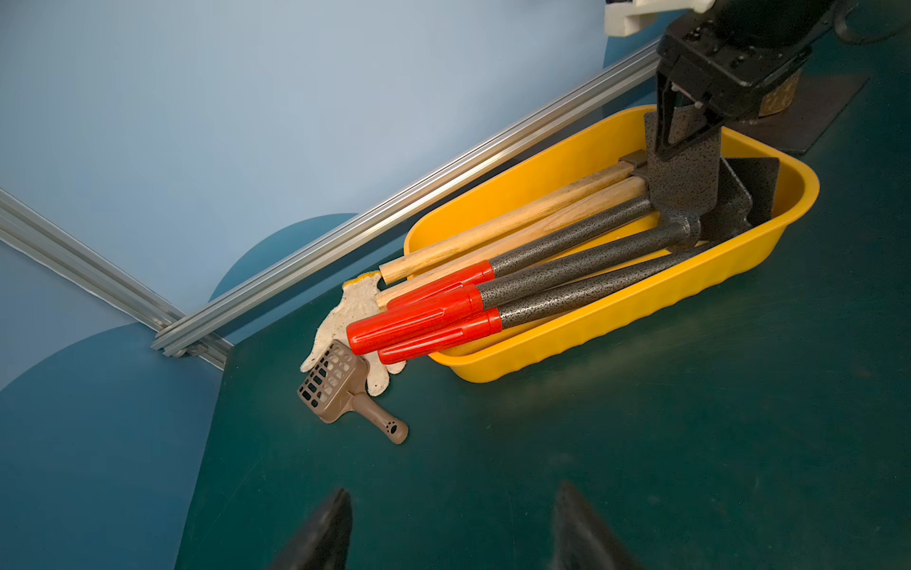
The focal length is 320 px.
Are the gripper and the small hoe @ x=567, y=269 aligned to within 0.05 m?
No
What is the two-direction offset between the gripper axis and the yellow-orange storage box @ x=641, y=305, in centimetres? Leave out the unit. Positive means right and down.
[16.5, 3.2]
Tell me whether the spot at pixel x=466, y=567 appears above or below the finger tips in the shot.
Below
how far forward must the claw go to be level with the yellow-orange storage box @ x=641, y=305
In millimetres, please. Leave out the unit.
183
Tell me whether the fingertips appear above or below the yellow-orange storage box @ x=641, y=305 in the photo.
Below
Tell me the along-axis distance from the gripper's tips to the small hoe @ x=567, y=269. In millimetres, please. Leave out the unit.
203
